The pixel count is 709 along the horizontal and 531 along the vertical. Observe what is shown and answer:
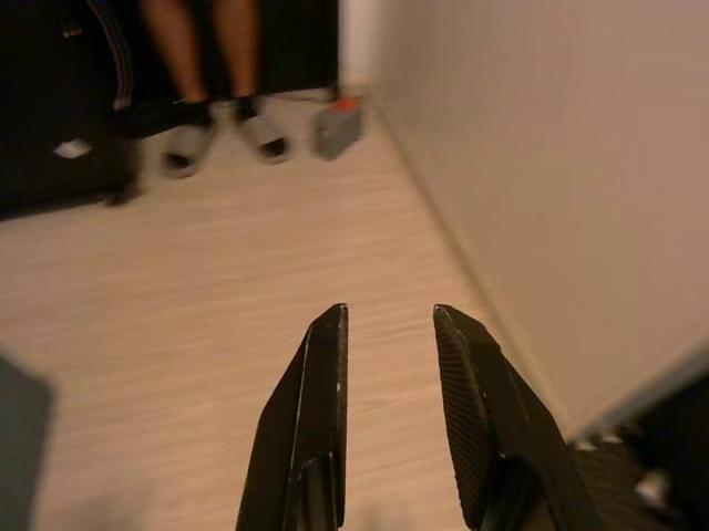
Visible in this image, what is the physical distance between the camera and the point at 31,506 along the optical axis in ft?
2.523

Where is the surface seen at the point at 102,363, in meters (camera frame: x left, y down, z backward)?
(0.493, 0.198, -0.893)

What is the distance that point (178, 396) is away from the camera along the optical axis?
0.859 m

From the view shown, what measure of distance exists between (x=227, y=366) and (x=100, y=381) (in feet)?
0.788

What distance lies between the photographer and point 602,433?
80.4 cm

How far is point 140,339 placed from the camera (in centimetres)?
92.5

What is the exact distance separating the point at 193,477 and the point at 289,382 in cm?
84.2

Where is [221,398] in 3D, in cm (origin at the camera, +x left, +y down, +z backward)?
(25.1, 25.7, -85.8)

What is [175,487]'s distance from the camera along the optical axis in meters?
0.790

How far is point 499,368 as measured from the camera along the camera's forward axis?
0.081 metres

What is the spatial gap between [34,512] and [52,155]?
27.59 inches

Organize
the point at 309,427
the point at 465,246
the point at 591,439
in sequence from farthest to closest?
the point at 465,246 > the point at 591,439 > the point at 309,427

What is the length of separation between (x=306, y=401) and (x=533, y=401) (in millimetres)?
38

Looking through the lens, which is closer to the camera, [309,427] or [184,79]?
[309,427]

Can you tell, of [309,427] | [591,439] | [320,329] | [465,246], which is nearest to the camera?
[309,427]

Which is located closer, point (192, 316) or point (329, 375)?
point (329, 375)

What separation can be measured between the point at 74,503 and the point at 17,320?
40.4 centimetres

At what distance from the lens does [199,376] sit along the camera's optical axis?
880 millimetres

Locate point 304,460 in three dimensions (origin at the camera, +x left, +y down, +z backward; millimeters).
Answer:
(7, 29, -67)

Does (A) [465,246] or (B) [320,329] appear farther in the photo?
(A) [465,246]

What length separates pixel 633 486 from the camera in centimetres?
78.2

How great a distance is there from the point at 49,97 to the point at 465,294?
943 mm

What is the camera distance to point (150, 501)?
2.558 feet
